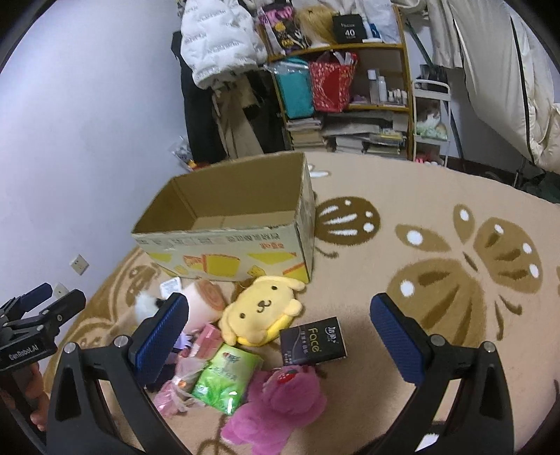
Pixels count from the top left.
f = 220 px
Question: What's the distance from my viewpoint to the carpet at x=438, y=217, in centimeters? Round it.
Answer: 29

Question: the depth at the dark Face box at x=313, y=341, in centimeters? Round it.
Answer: 20

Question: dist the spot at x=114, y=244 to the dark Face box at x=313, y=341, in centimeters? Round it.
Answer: 123

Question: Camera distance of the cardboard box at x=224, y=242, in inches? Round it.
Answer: 9

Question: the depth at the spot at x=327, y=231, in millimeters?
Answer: 328

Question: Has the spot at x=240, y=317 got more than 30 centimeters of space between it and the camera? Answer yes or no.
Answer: No.

